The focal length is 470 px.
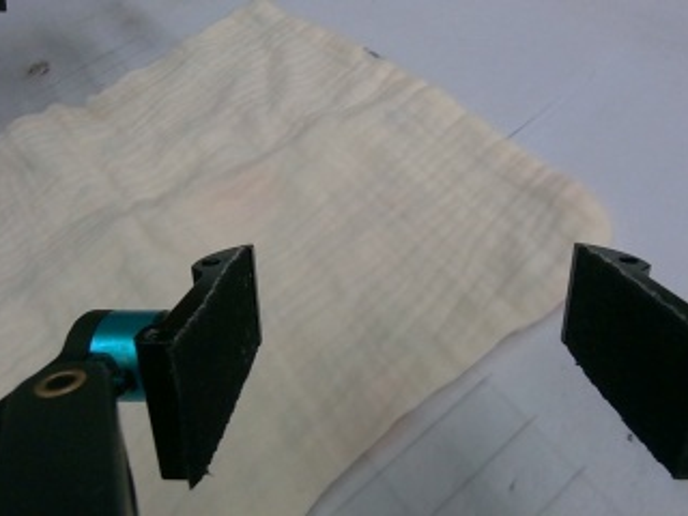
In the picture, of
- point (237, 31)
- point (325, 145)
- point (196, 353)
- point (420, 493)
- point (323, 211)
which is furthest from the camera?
point (237, 31)

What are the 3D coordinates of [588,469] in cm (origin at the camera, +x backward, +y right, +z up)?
(-13.7, 7.3, -6.4)

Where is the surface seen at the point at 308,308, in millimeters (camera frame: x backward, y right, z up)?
(-187, -14, -20)

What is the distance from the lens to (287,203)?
0.221 m

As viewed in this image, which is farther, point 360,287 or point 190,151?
point 190,151

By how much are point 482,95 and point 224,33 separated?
185mm

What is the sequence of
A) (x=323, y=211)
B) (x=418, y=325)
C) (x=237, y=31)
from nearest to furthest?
(x=418, y=325), (x=323, y=211), (x=237, y=31)

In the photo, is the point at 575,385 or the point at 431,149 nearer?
the point at 575,385

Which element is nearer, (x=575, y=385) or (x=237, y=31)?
(x=575, y=385)

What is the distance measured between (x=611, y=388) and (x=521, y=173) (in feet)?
0.436

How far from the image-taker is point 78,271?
22.4 cm

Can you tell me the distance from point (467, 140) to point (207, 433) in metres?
0.182

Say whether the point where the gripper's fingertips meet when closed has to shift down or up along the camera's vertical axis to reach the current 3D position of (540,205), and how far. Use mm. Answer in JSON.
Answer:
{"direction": "up", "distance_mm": 28}

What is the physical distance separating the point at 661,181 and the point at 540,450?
12.1cm

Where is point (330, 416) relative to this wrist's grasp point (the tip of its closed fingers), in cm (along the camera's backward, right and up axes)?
(-5.0, -1.8, -4.8)

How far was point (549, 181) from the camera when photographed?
0.641 feet

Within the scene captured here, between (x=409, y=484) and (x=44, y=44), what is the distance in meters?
0.402

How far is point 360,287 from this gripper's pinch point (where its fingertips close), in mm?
76

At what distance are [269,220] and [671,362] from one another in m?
0.172

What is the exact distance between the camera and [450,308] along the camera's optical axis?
174 millimetres

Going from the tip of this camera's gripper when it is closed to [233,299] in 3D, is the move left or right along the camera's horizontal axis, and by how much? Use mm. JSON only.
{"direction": "left", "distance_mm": 35}

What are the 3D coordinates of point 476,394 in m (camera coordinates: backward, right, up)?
(-0.155, 0.045, -0.046)

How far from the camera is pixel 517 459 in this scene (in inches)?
5.61

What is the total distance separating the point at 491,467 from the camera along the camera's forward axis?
0.143 m

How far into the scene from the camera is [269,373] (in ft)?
0.576

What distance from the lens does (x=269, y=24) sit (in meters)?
0.310

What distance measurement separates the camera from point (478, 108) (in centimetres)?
22.8
